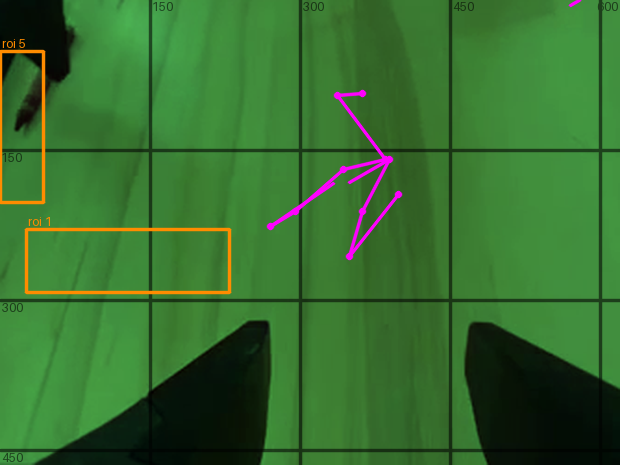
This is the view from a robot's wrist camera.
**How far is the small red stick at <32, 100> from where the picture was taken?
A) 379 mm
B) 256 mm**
A

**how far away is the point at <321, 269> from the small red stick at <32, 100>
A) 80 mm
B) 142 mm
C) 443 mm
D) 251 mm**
D

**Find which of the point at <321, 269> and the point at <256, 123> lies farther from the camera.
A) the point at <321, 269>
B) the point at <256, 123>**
B

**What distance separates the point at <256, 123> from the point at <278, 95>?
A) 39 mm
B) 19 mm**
B

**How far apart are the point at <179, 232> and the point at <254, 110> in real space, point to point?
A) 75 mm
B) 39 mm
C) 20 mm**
A

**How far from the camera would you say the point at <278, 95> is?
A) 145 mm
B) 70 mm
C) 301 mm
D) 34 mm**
C

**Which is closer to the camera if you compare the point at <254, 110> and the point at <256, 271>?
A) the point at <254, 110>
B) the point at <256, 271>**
B

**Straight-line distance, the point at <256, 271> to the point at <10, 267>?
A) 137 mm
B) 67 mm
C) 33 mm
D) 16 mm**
A

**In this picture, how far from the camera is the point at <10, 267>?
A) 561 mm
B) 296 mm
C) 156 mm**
B

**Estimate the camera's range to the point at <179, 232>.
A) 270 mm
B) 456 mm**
A

